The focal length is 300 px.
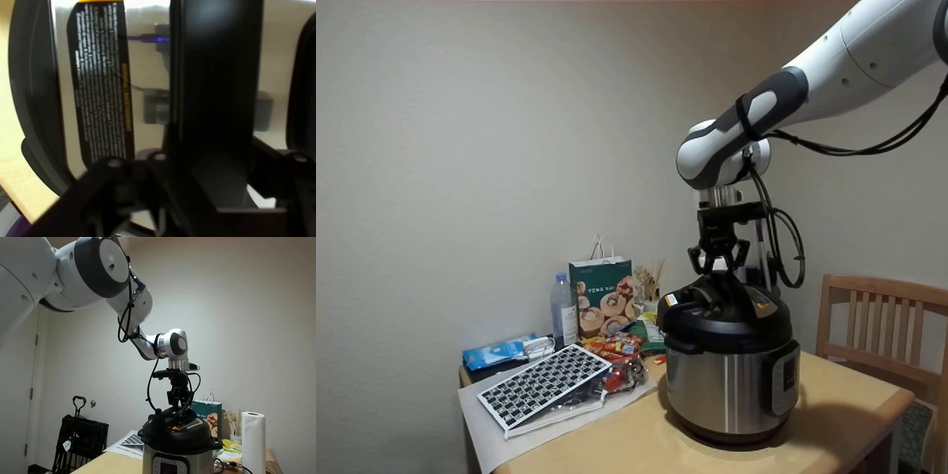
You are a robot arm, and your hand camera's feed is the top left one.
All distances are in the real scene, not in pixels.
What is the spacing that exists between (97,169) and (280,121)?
122 millimetres

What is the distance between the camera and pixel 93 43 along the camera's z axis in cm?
18.4

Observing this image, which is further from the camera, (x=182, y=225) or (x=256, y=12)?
(x=256, y=12)

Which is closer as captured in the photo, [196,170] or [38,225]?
[38,225]

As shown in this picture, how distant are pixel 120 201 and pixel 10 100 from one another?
17.51 inches

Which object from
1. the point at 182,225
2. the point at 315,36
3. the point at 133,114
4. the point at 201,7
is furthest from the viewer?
the point at 133,114

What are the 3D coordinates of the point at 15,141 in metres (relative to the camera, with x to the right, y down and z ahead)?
(-0.245, 0.040, 0.520)

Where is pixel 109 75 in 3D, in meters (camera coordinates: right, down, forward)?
(-0.030, -0.027, 0.188)

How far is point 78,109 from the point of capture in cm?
20.1

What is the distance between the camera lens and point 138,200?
120mm

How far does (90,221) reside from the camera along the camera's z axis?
0.09 m

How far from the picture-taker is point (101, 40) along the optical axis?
0.597 ft

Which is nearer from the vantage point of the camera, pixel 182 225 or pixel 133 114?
pixel 182 225

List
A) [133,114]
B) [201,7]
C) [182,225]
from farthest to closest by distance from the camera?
[133,114], [201,7], [182,225]

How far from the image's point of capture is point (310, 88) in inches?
6.65

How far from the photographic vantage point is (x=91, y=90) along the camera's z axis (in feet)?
0.64

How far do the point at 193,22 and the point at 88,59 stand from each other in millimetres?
91

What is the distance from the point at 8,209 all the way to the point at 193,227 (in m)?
1.55

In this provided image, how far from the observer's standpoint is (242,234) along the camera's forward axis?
0.09 meters

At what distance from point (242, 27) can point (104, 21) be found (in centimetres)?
8.9

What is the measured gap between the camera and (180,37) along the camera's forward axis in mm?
119

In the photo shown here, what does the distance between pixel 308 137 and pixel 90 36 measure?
0.14m

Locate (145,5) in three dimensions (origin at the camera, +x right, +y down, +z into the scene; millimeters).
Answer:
(-7, -63, 170)
